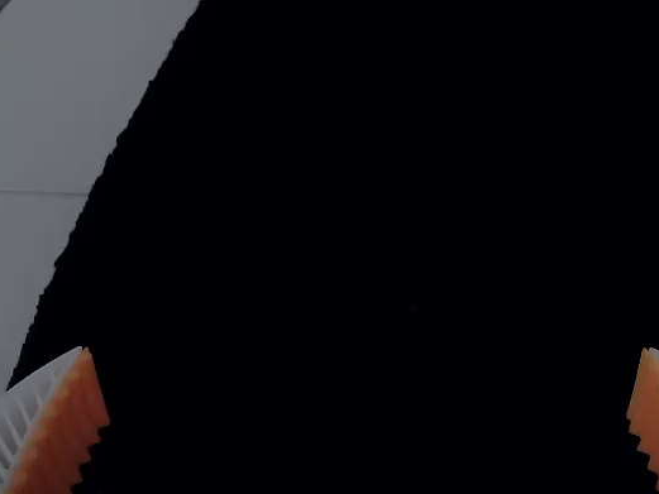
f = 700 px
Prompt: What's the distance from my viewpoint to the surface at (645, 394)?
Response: approximately 10.9 cm

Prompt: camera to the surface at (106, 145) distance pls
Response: approximately 34.9 cm

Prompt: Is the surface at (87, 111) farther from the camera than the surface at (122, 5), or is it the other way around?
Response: the surface at (122, 5)

